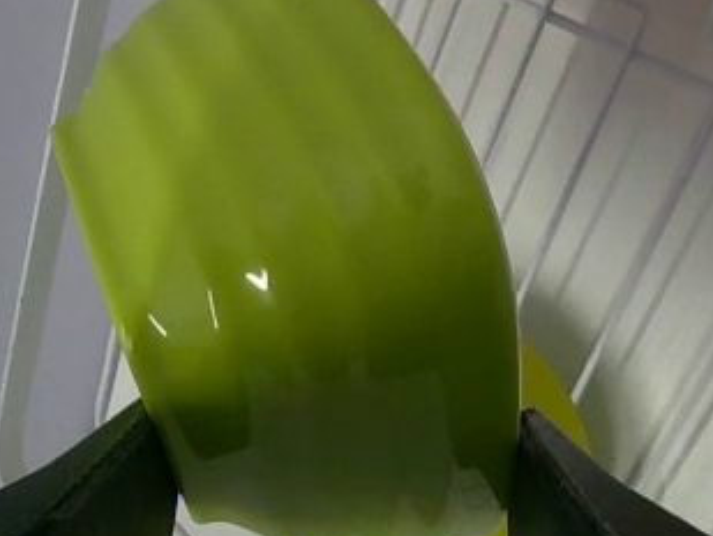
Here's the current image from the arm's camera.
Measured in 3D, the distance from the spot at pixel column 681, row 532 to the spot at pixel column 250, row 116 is 7.2 cm.
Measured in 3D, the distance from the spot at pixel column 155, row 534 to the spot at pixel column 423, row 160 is 6.4 cm.
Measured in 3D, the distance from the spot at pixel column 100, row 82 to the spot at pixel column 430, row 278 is 5.8 cm.
